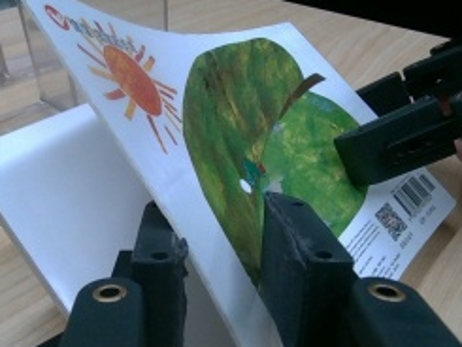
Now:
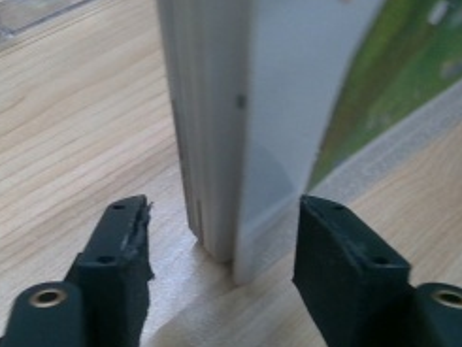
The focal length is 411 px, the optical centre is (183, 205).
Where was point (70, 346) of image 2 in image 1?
on the gripper
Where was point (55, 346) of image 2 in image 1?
on the gripper
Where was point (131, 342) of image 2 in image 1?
on the gripper
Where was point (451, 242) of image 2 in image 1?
out of view
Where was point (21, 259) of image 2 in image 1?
out of view
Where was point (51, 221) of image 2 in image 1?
out of view
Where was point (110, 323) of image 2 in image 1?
on the gripper
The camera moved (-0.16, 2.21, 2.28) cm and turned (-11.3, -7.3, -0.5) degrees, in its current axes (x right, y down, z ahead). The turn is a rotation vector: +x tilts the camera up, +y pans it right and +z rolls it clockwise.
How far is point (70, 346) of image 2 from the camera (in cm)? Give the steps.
Same point in image 1: it moves with the camera, so can't triangulate
Estimated depth ≈ 5.7 cm
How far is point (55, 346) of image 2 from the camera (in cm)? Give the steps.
Same point in image 1: it moves with the camera, so can't triangulate
Estimated depth ≈ 5.7 cm
